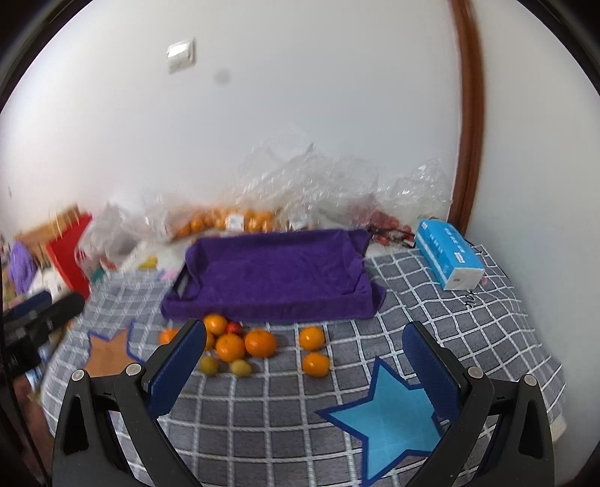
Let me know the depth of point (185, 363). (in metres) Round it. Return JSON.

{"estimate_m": 0.08}

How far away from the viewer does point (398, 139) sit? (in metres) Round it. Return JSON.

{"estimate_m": 0.53}

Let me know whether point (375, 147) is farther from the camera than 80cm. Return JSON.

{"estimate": false}

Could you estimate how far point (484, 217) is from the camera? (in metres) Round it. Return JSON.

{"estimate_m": 0.50}

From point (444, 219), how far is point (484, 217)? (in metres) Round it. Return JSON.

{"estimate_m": 0.14}

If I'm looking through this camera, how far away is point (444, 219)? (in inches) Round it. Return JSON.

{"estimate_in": 24}

